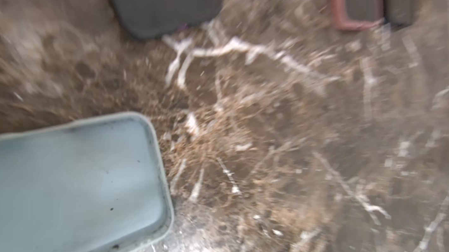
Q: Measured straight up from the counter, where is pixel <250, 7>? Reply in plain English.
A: It's 0.000 metres up.
